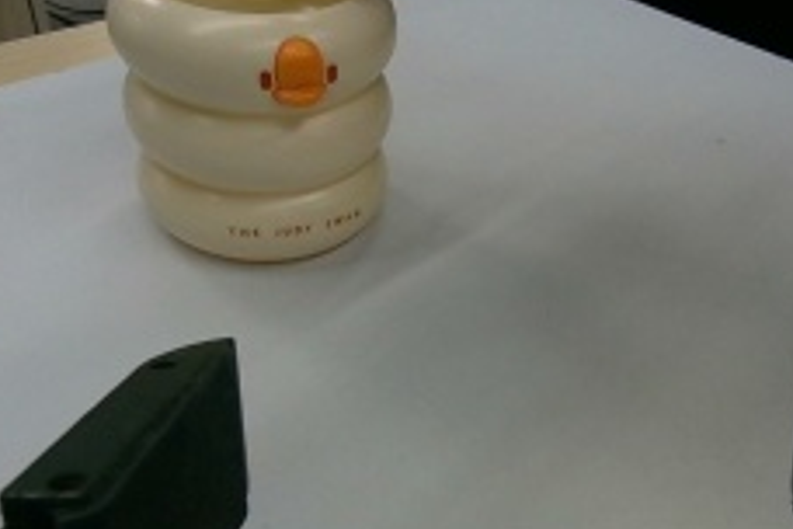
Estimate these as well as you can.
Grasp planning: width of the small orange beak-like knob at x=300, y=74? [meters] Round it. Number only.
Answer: 0.02
